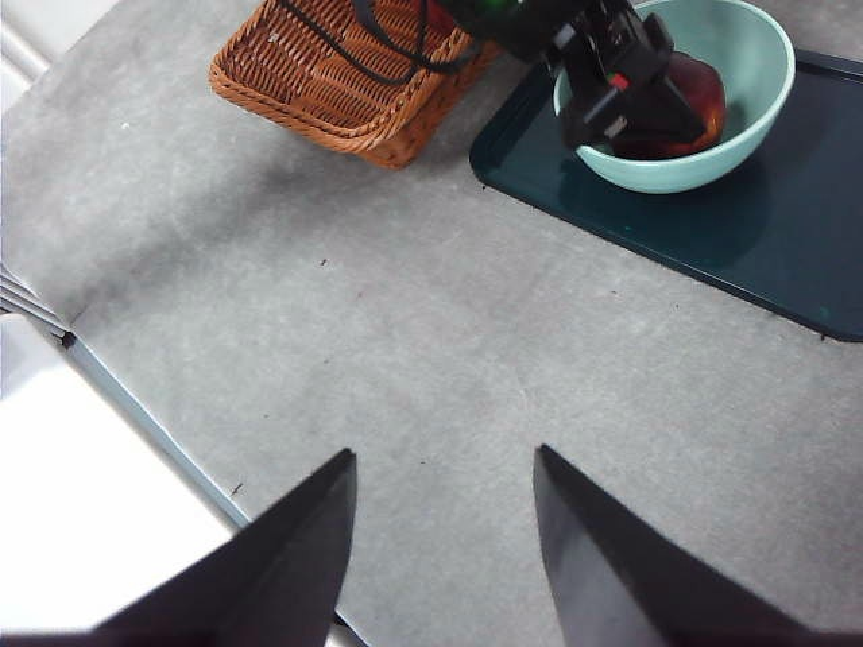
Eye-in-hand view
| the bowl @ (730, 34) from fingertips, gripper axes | Right by 16.0 cm, up by 9.9 cm and forward by 27.0 cm. |
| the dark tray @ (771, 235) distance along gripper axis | 21.7 cm. |
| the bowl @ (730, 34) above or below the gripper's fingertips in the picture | Above. |
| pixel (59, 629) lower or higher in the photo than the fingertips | Lower. |
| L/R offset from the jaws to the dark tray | Right by 17.6 cm. |
